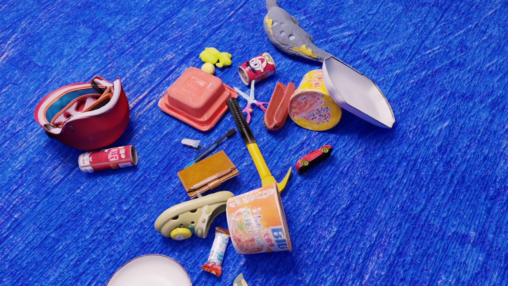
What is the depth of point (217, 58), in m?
1.099
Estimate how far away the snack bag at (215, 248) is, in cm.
80.3
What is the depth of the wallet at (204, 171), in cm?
88.3
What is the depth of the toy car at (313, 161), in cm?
89.9
